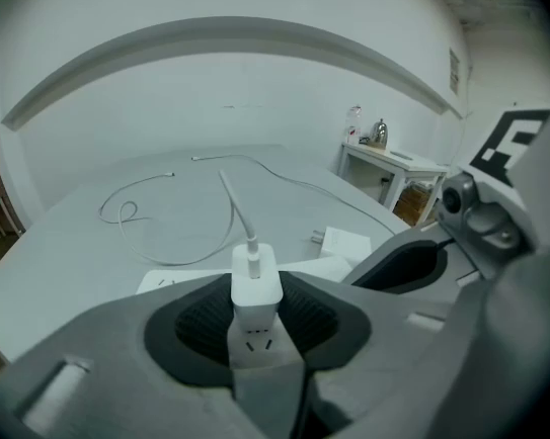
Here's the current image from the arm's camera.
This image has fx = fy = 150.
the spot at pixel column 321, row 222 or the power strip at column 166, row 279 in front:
The power strip at column 166, row 279.
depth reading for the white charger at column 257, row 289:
0.091 meters.
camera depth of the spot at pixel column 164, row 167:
0.480 meters.
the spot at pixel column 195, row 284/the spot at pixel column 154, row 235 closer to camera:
The spot at pixel column 195, row 284.
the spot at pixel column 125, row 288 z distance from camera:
0.128 meters.
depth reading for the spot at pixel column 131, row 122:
0.605 meters.
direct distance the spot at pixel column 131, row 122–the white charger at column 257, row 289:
1.226 meters.
